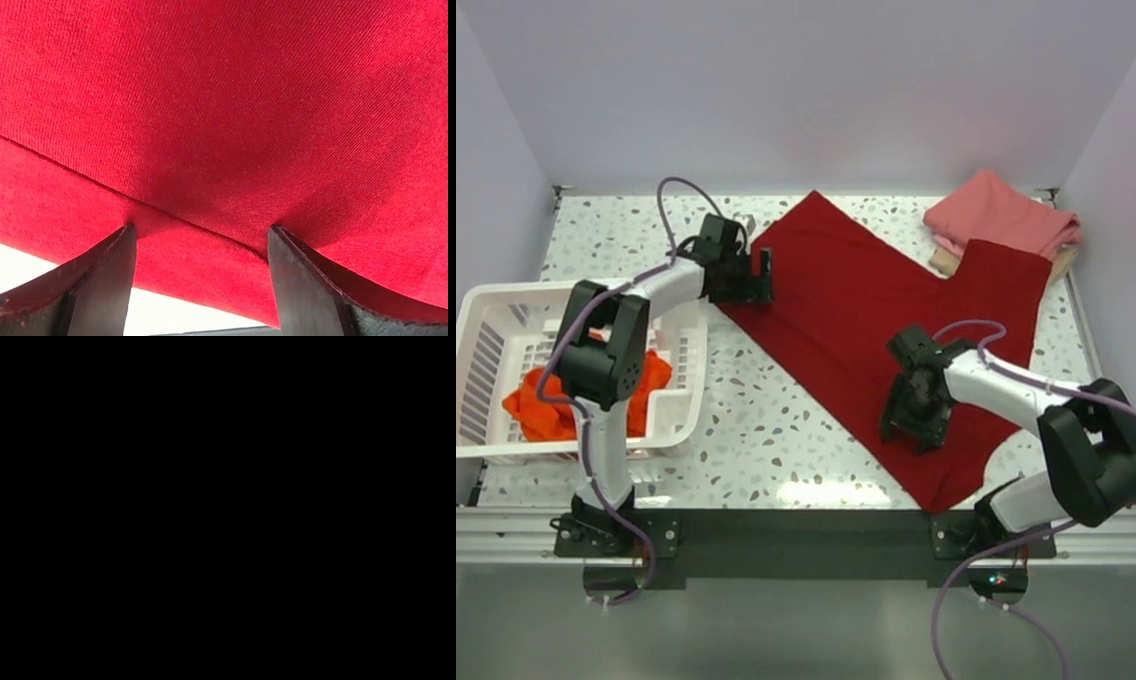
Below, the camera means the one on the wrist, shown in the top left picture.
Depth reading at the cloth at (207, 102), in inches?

Around 4.1 in.

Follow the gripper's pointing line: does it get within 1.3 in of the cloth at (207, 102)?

Nope.

